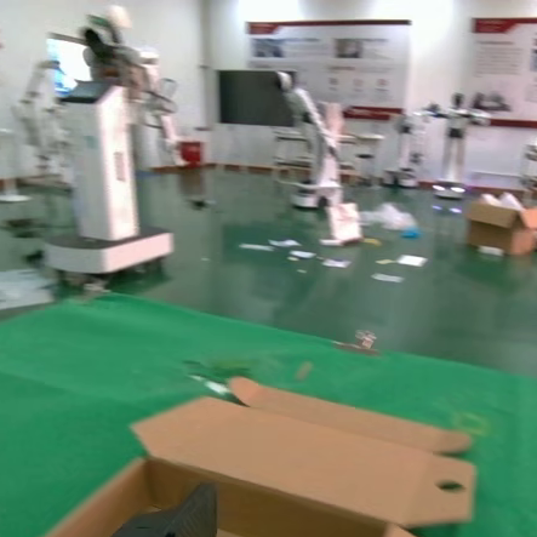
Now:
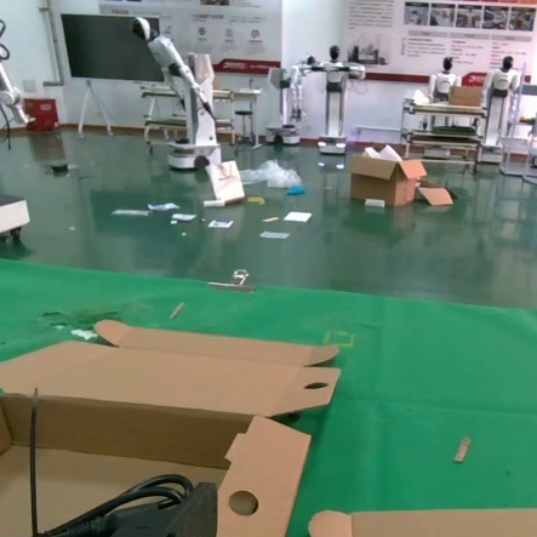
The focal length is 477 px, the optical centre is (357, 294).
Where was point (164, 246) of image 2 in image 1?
[282, 281]
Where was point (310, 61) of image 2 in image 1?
[434, 108]
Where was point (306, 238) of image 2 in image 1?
[417, 282]
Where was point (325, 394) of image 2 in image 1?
[462, 502]
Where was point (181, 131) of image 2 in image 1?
[306, 172]
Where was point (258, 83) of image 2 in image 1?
[382, 128]
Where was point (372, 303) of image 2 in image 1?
[504, 383]
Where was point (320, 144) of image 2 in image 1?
[437, 188]
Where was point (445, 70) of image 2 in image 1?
out of view
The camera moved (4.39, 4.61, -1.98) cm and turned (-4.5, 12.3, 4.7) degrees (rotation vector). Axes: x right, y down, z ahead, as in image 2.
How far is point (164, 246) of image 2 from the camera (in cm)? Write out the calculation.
Match in image 1: (282, 281)
Lens distortion: small
Corrected for the turn = (282, 281) rotated by (4.5, -12.3, -4.7) degrees = (169, 252)
Shift in y = 252 - 246 = 6 px, too small to triangulate
Depth ≈ 298.0 cm
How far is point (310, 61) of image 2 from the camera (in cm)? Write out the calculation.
Match in image 1: (434, 108)
Lens distortion: small
Corrected for the turn = (434, 108) rotated by (4.5, -12.3, -4.7) degrees = (314, 63)
Shift in x = 314 - 310 = 4 px, too small to triangulate
Depth ≈ 540.0 cm
